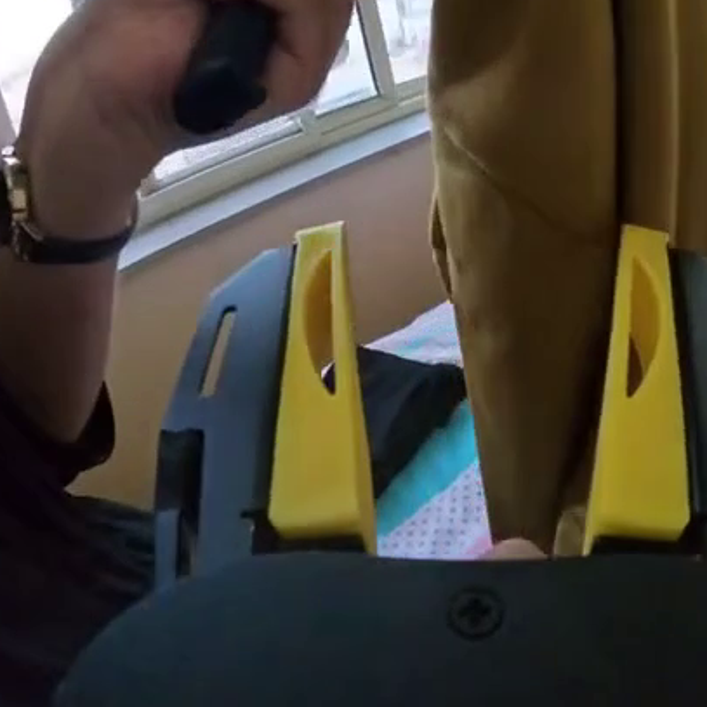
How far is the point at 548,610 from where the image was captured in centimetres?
4.9

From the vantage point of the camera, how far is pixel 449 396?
3.061ft

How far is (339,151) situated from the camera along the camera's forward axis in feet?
4.753

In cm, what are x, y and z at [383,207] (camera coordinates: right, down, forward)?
(8.7, -46.8, 152.5)

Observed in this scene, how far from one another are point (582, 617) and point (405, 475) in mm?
857

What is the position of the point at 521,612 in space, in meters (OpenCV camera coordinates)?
(0.017, 0.030, 0.050)

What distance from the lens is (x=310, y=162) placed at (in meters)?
1.446

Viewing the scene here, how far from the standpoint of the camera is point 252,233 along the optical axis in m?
1.431

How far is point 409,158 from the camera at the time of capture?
1484mm

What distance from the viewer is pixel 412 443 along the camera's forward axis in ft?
2.955

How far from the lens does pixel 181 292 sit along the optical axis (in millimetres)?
1447

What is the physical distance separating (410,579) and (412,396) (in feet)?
2.854

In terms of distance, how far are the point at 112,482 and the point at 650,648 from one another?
1.866 meters

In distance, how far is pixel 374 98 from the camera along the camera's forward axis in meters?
1.505

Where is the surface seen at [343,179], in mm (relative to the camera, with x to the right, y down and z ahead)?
(-45, -527, 1440)

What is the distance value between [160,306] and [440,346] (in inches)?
33.98

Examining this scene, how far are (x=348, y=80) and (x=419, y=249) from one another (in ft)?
2.108
